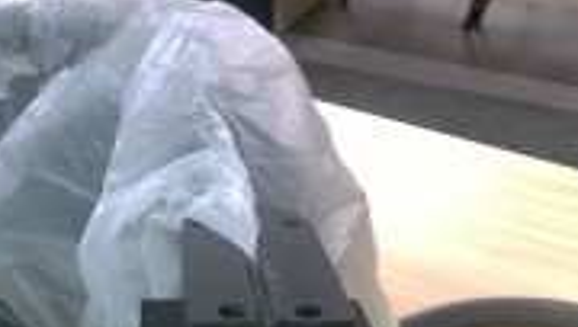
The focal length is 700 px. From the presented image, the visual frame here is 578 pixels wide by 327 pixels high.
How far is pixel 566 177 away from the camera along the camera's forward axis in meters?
0.55

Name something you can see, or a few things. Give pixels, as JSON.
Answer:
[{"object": "bag", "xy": [142, 184]}]

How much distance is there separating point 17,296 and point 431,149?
435 mm

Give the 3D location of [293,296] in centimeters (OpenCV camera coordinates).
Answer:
(0.0, 1.6, 8.5)

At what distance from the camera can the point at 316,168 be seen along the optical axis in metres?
0.17

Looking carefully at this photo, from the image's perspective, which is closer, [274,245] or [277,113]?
[274,245]

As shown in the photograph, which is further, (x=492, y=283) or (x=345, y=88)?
(x=345, y=88)

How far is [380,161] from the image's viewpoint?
0.59 metres

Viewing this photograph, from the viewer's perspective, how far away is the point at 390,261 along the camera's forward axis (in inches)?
19.52

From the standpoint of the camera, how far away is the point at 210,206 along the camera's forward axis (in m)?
0.12

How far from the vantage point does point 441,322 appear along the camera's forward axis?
1.408 feet

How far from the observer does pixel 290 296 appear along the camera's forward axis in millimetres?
85

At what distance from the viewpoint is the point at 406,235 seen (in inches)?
20.22

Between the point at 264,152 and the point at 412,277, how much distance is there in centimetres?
33.8

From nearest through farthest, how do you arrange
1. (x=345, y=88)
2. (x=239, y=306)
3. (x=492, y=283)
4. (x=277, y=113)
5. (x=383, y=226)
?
(x=239, y=306) < (x=277, y=113) < (x=492, y=283) < (x=383, y=226) < (x=345, y=88)

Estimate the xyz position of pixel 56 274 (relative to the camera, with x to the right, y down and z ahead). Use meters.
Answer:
(-0.073, 0.035, 0.210)

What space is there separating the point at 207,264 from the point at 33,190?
5.20 inches

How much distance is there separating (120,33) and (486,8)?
206.6cm
